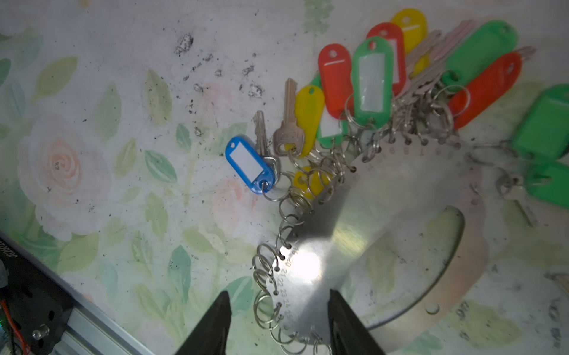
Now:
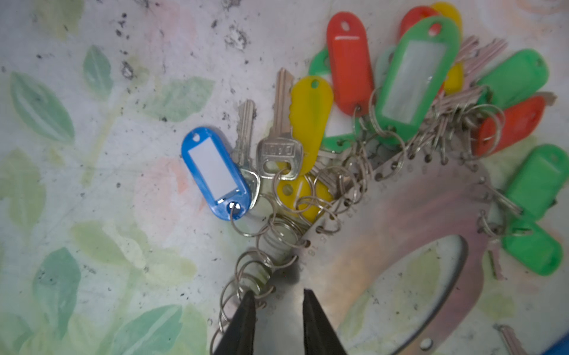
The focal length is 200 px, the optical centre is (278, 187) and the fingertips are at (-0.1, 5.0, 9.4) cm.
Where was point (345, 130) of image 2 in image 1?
[336, 130]
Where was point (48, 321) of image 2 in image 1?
[178, 292]
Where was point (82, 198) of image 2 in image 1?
[185, 213]
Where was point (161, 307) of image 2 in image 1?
[238, 278]
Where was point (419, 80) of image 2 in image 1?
[377, 83]
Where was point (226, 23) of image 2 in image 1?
[248, 84]
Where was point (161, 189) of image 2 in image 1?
[226, 199]
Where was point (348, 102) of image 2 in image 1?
[335, 110]
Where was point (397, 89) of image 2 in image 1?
[364, 92]
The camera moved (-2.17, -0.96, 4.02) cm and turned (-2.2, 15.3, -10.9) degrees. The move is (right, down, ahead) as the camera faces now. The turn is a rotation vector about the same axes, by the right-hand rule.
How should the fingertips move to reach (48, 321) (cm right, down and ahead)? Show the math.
Match in image 1: (178, 292)
Lens distortion: small
Corrected for the turn = (178, 292) rotated by (2.2, -15.3, 10.9) degrees = (79, 273)
Parallax in y = 273 − 321 = -48 px
Pixels from centre = 273 − 187 = 86 px
Depth = (focal length × move down − pixels from centre × move ahead) ÷ parallax = (200 × (-0.96) − 86 × 4.02) ÷ (-48) = (-192 − 345.72) ÷ (-48) = -537.72 ÷ (-48) = 11.2 cm
Right of the camera ≈ -13.0 cm
Down from the camera ≈ 7.1 cm
From the fingertips = (right, down, depth) − fingertips = (-13.0, 7.1, 11.2) − (-0.1, 5.0, 9.4) = (-12.9, 2.1, 1.8) cm
Between the fingers? no
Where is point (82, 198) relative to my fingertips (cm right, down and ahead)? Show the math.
Match in image 1: (185, 213)
Lens distortion: small
Corrected for the turn = (185, 213) rotated by (2.2, -15.3, 10.9) degrees = (106, 182)
Parallax in x = 106 − 82 = 24 px
Pixels from centre = 106 − 278 = -172 px
Depth = (focal length × move right − pixels from centre × move ahead) ÷ parallax = (200 × (-2.17) − (-172) × 4.02) ÷ 24 = (-434 − (-691.44)) ÷ 24 = 257.44 ÷ 24 = 10.7 cm
Right of the camera = (x − centre x) × depth ÷ focal length = (82 − 278) × 10.7 ÷ 200 = -10.5 cm
Down from the camera = (y − centre y) × depth ÷ focal length = (198 − 187) × 10.7 ÷ 200 = 0.6 cm
From the fingertips = (right, down, depth) − fingertips = (-10.5, 0.6, 10.7) − (-0.1, 5.0, 9.4) = (-10.4, -4.4, 1.3) cm
Between the fingers? no
